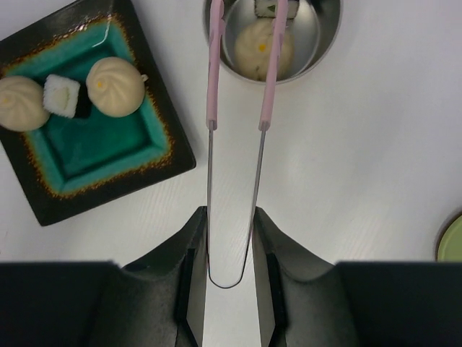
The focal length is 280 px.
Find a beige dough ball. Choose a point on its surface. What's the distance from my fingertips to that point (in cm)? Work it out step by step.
Where the fingertips would meet: pixel (230, 213), depth: about 14.9 cm
Beige dough ball: pixel (114, 81), depth: about 27.3 cm
Ahead = object depth - fingertip depth = 27.3 - 14.9 = 12.4 cm
Right of the fingertips: about -11.4 cm
Down from the fingertips: about -11.2 cm
Distance = sqrt(ahead^2 + right^2 + down^2) = sqrt(12.4^2 + (-11.4)^2 + (-11.2)^2) = 20.2 cm
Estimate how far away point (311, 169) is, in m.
0.31
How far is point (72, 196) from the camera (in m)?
0.33
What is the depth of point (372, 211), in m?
0.31
